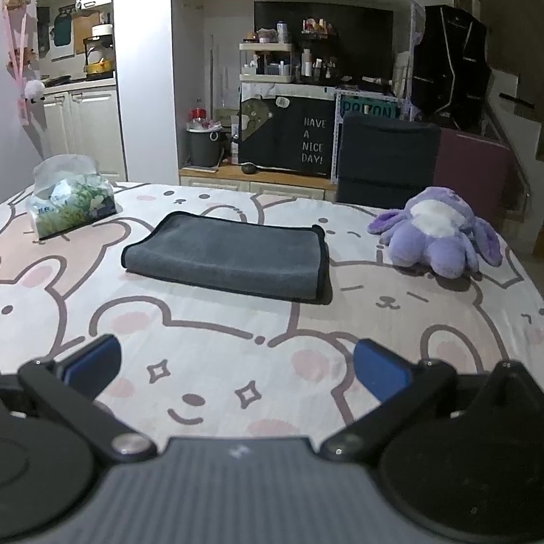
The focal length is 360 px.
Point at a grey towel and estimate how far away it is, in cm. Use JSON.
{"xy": [210, 252], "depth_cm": 56.2}
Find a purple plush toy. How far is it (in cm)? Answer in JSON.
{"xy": [436, 231], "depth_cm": 51.2}
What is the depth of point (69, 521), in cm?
3.6
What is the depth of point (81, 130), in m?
2.45
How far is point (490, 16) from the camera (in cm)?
133.1
